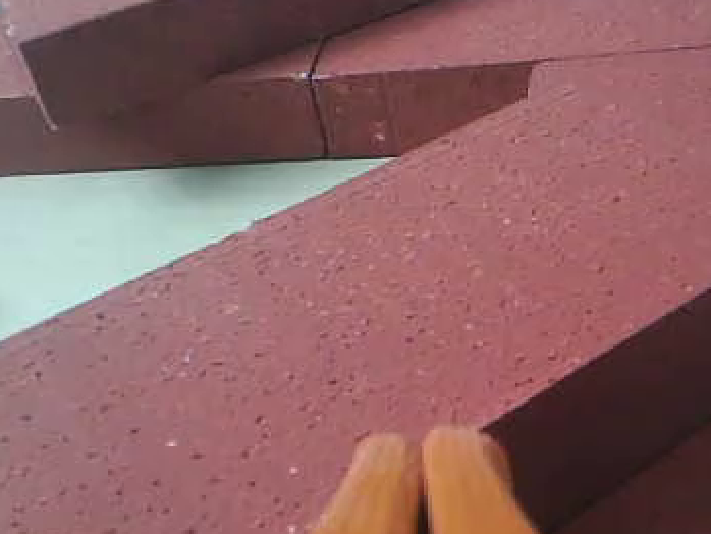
1. Quick sanity check: the spot at <27, 514> more than 60 centimeters out from the camera?
no
2. What's the difference between how far the spot at <13, 104> is and how far the spot at <13, 494> is from the camera (centimetres)?
31.3
3. which is nearer, the spot at <296, 420> or the spot at <665, 143>
spot at <296, 420>
4. Report the depth value at the spot at <339, 282>. Use centimetres.
28.5
5. Camera distance of the spot at <25, 502> (centimetres)?
23.9
6. Distance from the spot at <25, 502> to the spot at <339, 282> (centimetres)?
9.8
